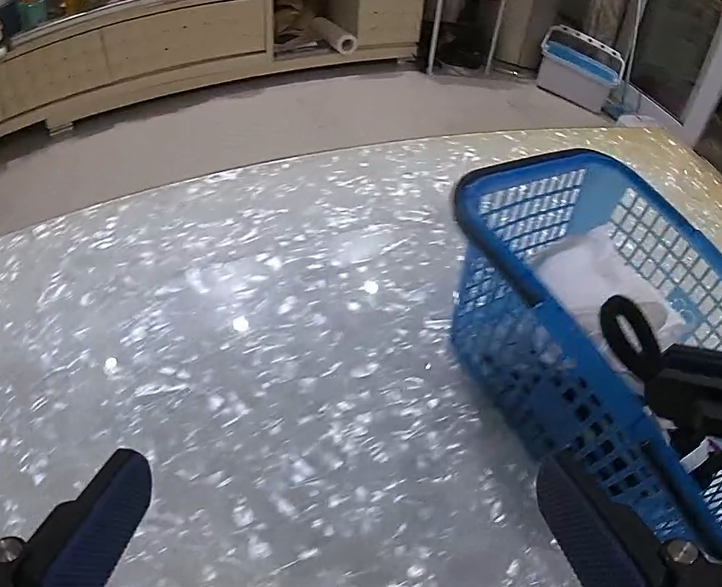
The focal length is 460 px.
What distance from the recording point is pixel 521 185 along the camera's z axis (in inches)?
11.06

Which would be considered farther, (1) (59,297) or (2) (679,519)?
(1) (59,297)

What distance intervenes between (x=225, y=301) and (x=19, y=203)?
44.87 inches

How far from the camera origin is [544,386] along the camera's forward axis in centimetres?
23.4

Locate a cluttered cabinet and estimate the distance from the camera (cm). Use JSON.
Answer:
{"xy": [185, 33], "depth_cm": 121.3}

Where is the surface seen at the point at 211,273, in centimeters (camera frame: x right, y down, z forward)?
(-12.5, -1.8, 36.8)

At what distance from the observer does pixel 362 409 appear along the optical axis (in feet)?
0.996

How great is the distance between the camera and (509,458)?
287 millimetres

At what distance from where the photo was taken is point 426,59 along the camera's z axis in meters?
1.647

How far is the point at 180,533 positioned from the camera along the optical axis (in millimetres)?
236

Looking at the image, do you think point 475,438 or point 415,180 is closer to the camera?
point 475,438

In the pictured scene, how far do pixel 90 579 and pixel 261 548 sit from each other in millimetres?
196

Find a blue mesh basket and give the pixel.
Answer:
[539, 339]

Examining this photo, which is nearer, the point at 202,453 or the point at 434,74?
the point at 202,453

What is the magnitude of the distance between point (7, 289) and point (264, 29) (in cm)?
132.7

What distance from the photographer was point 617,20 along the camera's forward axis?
61.20 inches

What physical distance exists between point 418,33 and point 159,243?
5.220 ft

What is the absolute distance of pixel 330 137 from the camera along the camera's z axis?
1292 mm

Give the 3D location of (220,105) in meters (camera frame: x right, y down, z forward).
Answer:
(-0.456, -0.627, 1.373)
